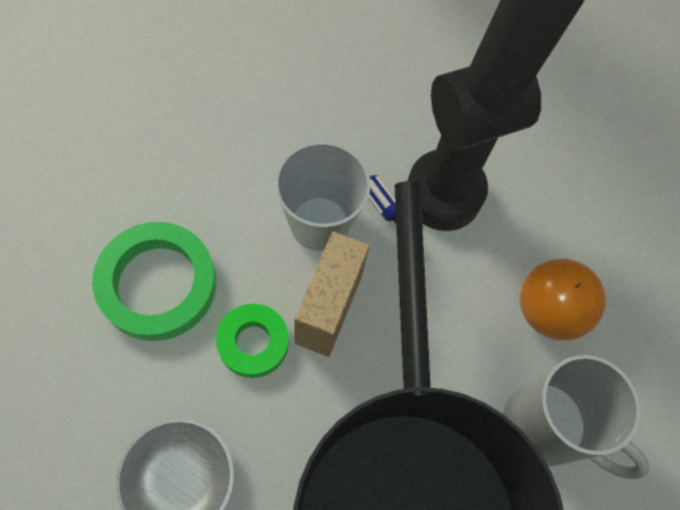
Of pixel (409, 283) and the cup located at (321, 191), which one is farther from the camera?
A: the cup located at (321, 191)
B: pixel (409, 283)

A

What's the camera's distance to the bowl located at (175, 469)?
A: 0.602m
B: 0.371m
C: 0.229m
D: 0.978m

A

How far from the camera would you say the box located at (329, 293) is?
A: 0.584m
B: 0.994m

A

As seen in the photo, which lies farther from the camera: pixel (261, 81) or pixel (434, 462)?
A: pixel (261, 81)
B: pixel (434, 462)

A

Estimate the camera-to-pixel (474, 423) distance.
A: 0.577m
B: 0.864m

A

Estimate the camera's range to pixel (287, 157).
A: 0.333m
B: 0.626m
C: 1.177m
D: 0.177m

B

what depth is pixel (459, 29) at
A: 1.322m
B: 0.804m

B

